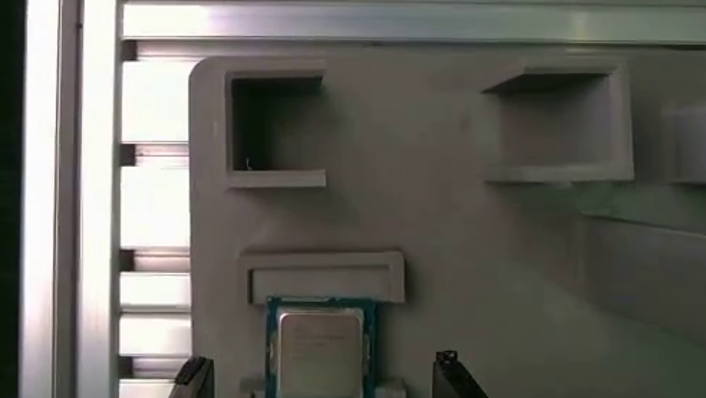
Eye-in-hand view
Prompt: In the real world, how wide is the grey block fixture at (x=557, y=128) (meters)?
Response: 0.049 m

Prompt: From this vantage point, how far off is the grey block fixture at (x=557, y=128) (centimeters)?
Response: 20.6 cm

